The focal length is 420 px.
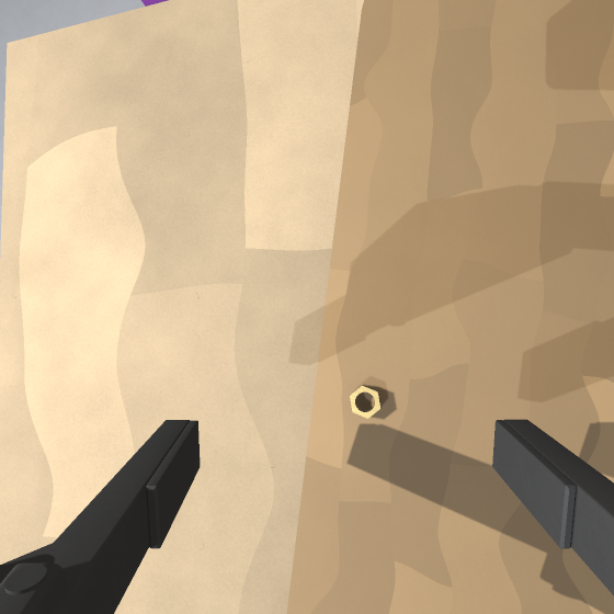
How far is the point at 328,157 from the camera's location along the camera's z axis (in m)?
0.162

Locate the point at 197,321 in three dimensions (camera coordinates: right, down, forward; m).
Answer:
(-0.043, 0.006, 0.165)

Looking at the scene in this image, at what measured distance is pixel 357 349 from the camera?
0.490 ft

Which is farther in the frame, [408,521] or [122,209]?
[122,209]

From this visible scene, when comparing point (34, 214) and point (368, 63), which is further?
point (34, 214)

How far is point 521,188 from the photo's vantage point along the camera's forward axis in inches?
5.70

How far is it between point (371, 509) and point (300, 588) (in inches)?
1.44

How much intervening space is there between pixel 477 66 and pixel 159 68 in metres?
0.131

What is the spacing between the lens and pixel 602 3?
14.7 centimetres

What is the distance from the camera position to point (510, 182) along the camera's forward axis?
0.146 meters

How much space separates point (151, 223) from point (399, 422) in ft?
0.412

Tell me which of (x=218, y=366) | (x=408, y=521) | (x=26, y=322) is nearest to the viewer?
(x=408, y=521)

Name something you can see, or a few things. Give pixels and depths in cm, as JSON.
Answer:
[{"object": "nut", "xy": [359, 409], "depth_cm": 14.3}]

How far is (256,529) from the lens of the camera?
0.150m

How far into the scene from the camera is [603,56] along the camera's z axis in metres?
0.145

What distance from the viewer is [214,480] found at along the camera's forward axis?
0.156 m

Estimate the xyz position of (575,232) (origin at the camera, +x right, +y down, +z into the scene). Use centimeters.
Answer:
(8.9, -2.5, 14.0)

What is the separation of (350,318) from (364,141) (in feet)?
0.220
